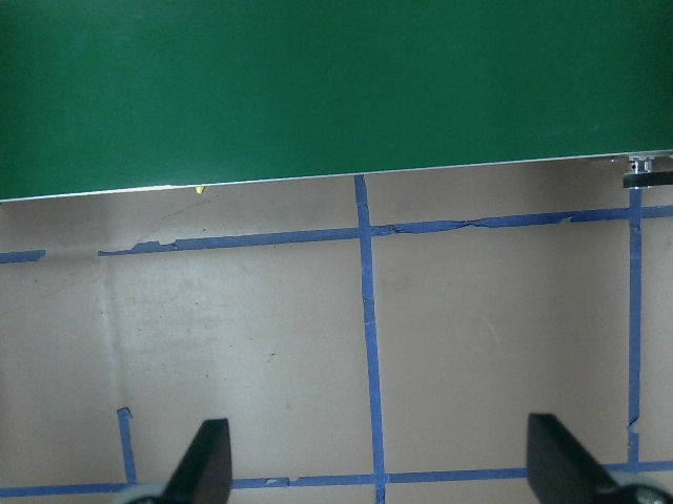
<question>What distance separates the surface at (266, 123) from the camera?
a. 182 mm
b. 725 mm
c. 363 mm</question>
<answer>c.</answer>
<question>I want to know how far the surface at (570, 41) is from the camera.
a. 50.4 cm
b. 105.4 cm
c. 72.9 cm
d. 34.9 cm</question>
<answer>d.</answer>
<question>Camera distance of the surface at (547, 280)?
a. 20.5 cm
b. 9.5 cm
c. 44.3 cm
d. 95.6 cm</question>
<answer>c.</answer>
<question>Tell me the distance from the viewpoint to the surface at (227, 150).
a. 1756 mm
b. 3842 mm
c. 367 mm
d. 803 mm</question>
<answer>c.</answer>
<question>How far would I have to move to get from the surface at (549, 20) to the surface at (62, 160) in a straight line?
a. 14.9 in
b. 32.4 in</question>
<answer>a.</answer>
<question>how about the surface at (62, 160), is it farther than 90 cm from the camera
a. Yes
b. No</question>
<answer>b.</answer>
